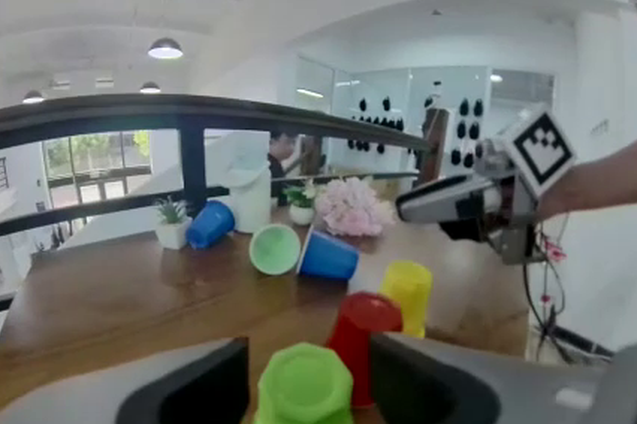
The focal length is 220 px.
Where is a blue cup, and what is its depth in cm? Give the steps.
Position in the image: (214, 220)
Endpoints: (190, 245), (228, 207)
Size in pixels = √((228 - 190)² + (245 - 207)²) = 54 px
Actual size ≈ 9.8 cm
Distance from the camera = focal length × actual size / size in pixels = 220 × 9.8 / 54 = 39.9 cm
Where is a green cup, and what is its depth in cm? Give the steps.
Position in the image: (274, 244)
Endpoints: (274, 224), (274, 273)
Size in pixels = 273 - 224 = 49 px
Actual size ≈ 7.3 cm
Distance from the camera = focal length × actual size / size in pixels = 220 × 7.3 / 49 = 32.8 cm
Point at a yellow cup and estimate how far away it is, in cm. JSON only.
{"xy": [407, 281], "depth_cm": 20.1}
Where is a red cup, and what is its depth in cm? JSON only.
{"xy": [364, 314], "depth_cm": 15.7}
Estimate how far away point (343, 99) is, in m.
3.915
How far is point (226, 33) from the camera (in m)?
3.169
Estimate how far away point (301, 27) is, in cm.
209.5
